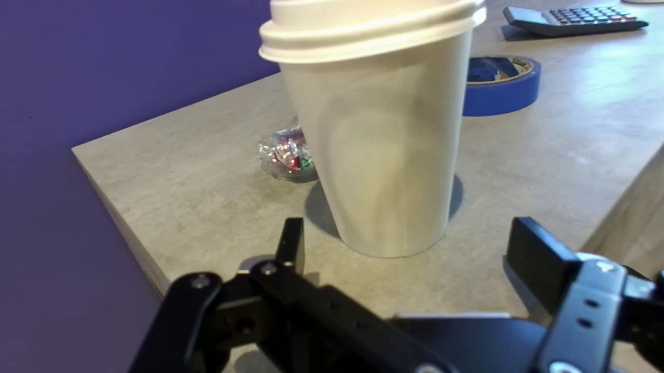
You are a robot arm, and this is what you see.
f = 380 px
the surface at (298, 237) depth:
13.8 cm
the surface at (298, 72) depth:
13.7 cm
the surface at (642, 110) depth:
27.3 cm
the surface at (388, 219) depth:
17.2 cm
the surface at (150, 178) depth:
31.2 cm
